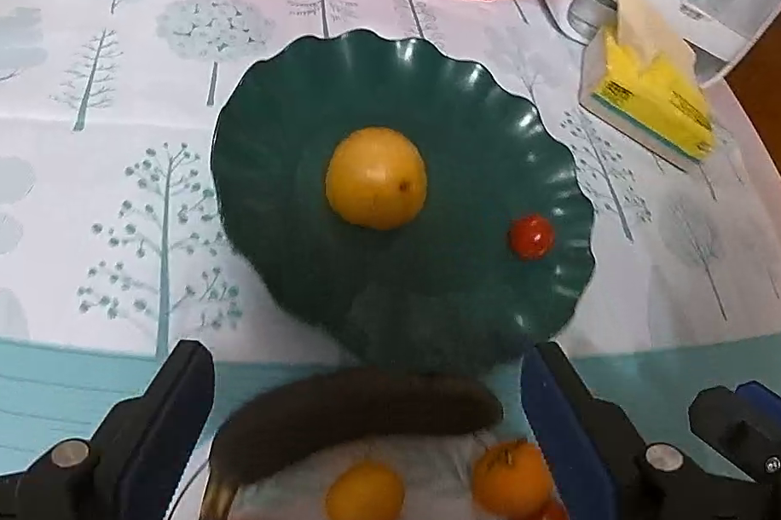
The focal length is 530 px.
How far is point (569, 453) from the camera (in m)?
0.085
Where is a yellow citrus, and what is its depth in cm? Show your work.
Location: (375, 174)
Edge pixels: (375, 127), (375, 228)
Apparent size = 228 - 127 = 101 px
Physical size ~ 5.2 cm
Depth = focal length * physical size / apparent size = 530 * 5.2 / 101 = 27.3 cm
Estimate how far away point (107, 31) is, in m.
0.325
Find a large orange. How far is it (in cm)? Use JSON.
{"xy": [513, 482], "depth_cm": 21.0}
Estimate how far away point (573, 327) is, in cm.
30.5
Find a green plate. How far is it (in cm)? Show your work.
Location: (437, 293)
Edge pixels: (236, 88), (571, 314)
Apparent size = sqrt((571 - 236)**2 + (314 - 88)**2) = 404 px
Physical size ~ 23.3 cm
Depth = focal length * physical size / apparent size = 530 * 23.3 / 404 = 30.6 cm
